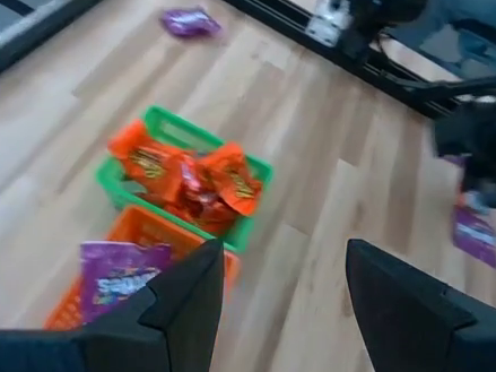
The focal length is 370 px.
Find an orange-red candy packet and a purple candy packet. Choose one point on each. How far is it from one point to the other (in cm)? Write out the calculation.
Orange-red candy packet: at (223, 163), depth ≈ 37.6 cm
Purple candy packet: at (188, 22), depth ≈ 55.4 cm
Offset across the image ≈ 24.1 cm
Depth offset = 55.4 - 37.6 = 17.8 cm
Total distance = sqrt(offset across the image^2 + depth offset^2) = sqrt(24.1^2 + 17.8^2) = 30.0 cm
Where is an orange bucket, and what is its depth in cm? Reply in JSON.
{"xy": [142, 228], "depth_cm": 34.5}
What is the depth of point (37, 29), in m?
0.449
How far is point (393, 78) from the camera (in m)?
0.641
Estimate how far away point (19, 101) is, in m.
0.405
